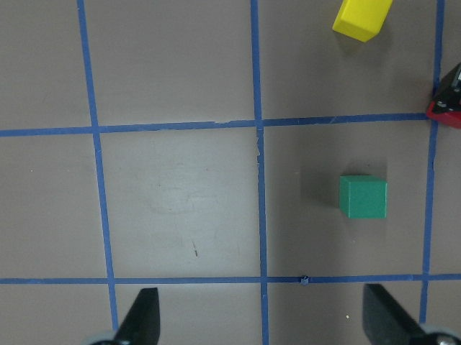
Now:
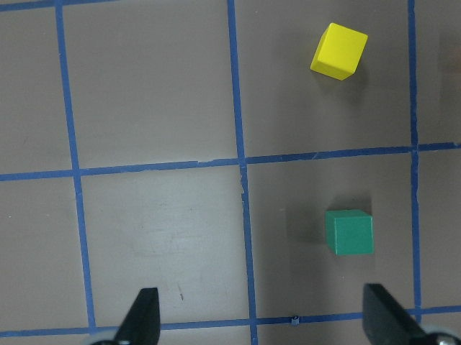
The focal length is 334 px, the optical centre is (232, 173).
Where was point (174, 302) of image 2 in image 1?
[188, 258]
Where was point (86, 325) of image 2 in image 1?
[105, 276]
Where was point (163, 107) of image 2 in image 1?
[181, 66]
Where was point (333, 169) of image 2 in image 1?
[350, 133]
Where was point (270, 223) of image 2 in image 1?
[284, 185]
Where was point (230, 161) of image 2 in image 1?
[247, 123]
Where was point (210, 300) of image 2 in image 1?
[223, 257]
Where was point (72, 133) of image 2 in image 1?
[91, 90]
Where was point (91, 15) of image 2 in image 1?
out of view
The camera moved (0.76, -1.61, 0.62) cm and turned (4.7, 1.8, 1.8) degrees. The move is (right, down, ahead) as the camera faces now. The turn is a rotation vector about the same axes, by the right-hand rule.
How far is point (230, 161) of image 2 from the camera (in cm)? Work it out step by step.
In image 1: (247, 123)
Lens distortion: small
Without the rotation = (247, 123) rotated by (-4.7, -1.8, -1.8) degrees = (235, 150)
Disparity in y = 150 − 161 = -11 px
Pixels from centre = 150 − 173 = -23 px
Depth = (focal length × move down − pixels from centre × move ahead) ÷ disparity = (334 × (-1.61) − (-23) × 0.62) ÷ (-11) = (-537.74 − (-14.26)) ÷ (-11) = -523.48 ÷ (-11) = 47.6 cm
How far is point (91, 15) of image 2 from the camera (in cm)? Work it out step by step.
In image 1: out of view, so can't triangulate
Depth ≈ 46.1 cm
